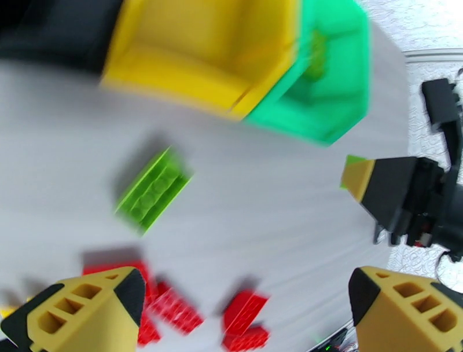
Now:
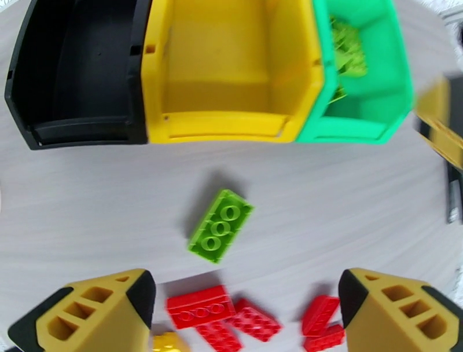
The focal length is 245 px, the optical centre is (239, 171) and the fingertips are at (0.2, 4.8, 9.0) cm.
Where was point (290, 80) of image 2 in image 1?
[256, 57]
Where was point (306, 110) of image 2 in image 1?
[266, 89]
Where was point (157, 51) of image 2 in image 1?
out of view
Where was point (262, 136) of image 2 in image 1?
[216, 104]
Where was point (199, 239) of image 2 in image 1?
[128, 204]
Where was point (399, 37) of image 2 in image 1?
[365, 53]
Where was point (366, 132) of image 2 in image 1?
[314, 128]
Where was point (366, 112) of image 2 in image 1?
[317, 112]
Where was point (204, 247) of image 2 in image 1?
[131, 214]
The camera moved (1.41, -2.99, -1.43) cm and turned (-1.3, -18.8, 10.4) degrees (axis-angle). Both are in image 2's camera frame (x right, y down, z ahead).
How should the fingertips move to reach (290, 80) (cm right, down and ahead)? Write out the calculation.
Same point in image 1: (256, 57)
Lens distortion: too large to triangulate
Depth ≈ 18.7 cm
Right of the camera ≈ 4.2 cm
Down from the camera ≈ -7.4 cm
From the fingertips = (right, down, depth) − fingertips = (4.2, -7.4, 18.7) − (0.2, 4.8, 9.0) = (4.0, -12.2, 9.7) cm
Between the fingers? no
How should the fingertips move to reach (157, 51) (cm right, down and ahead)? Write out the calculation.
Same point in image 1: out of view, so can't triangulate
Depth ≈ 12.6 cm
Right of the camera ≈ -4.9 cm
Down from the camera ≈ -7.2 cm
From the fingertips = (right, down, depth) − fingertips = (-4.9, -7.2, 12.6) − (0.2, 4.8, 9.0) = (-5.1, -12.0, 3.6) cm
Between the fingers? no
